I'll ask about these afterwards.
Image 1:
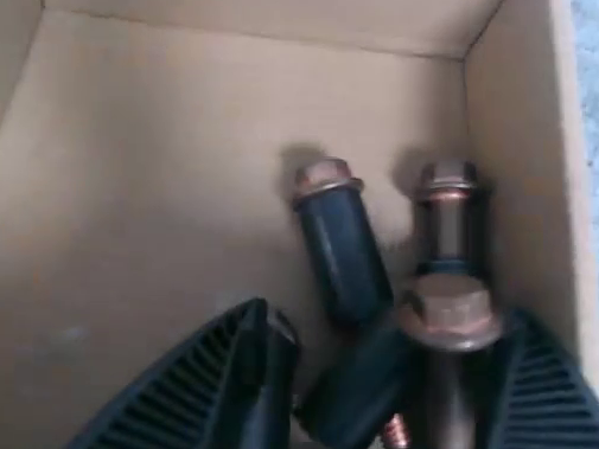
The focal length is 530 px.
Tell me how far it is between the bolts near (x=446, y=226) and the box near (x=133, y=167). Looks like 3.6 inches.
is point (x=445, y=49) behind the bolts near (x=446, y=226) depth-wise Yep.
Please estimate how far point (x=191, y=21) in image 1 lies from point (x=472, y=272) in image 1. About 4.5 inches, straight-line.
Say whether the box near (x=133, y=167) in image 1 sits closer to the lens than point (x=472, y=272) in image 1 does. Nope.
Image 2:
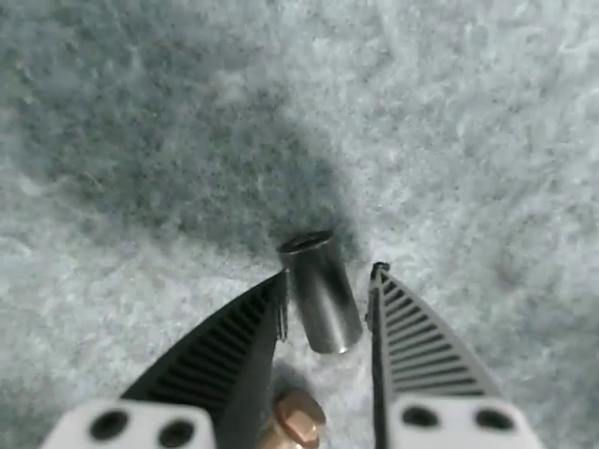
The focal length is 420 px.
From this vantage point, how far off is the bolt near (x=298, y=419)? It's roughly 5.1 inches from the lens.
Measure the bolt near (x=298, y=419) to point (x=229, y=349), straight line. Somewhere around 1.9 inches.
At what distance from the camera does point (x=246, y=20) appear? Approximately 4.9 inches.
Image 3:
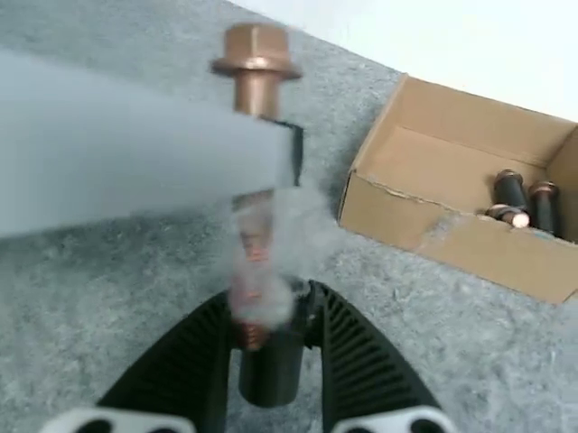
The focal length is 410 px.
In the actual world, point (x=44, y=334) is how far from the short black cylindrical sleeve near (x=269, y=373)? About 5.9 inches apart.
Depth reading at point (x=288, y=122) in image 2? 5.1 inches from the camera.
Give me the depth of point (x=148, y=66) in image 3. The camera is 16.4 inches from point (x=148, y=66) in image 3.
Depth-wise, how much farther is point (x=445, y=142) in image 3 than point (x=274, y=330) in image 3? Around 10.1 inches, I think.
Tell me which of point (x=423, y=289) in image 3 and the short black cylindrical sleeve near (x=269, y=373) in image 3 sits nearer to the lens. That's the short black cylindrical sleeve near (x=269, y=373) in image 3.
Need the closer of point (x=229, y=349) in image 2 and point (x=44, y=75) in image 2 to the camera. Point (x=229, y=349) in image 2, I think.
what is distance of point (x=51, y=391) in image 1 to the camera Approximately 5.5 inches.
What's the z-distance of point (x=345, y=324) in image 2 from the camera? I'd say 5.0 inches.
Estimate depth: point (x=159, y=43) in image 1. About 6.7 inches.
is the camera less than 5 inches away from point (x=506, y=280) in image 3 Nope.
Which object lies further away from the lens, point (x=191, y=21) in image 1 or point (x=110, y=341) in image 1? Point (x=191, y=21) in image 1 is the farther one.
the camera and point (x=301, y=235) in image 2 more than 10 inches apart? Nope.
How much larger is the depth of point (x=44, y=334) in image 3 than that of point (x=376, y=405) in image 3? The gap is 5.0 inches.
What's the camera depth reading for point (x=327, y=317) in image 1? The camera is 5.9 inches from point (x=327, y=317) in image 1.
